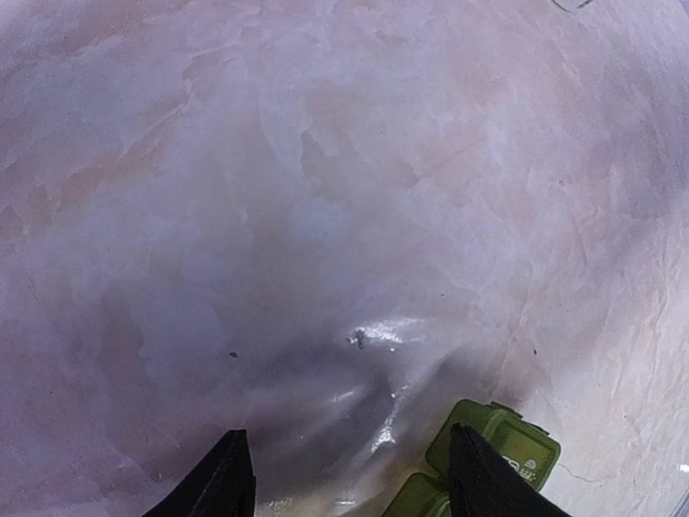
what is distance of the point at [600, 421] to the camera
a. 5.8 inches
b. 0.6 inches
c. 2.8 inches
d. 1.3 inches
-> a
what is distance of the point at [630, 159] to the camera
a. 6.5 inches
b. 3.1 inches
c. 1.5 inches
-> a
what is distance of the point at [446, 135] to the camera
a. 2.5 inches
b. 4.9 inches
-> b
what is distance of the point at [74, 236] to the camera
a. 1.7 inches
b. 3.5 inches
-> b
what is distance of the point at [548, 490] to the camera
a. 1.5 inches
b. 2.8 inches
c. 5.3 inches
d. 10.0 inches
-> c
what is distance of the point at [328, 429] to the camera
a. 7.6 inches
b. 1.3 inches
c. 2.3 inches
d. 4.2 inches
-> d
